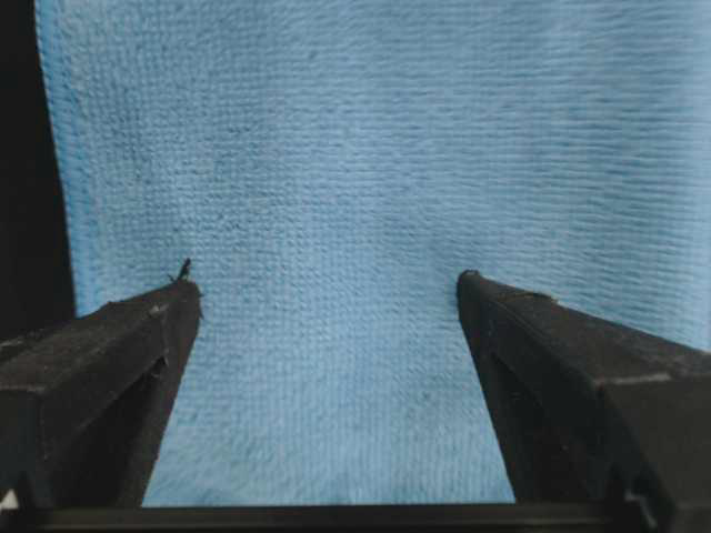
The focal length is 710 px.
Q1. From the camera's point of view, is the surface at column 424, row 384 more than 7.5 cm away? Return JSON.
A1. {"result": true}

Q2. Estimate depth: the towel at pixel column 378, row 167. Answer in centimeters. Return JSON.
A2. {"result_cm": 16.0}

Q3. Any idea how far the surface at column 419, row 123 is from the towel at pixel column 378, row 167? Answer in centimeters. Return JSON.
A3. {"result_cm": 1.3}

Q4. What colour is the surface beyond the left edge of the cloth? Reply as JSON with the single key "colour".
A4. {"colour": "black"}

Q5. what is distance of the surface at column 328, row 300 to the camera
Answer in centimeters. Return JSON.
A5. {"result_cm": 16.6}

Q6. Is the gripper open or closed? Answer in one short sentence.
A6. The gripper is open.

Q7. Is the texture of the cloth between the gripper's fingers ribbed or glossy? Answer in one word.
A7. Ribbed

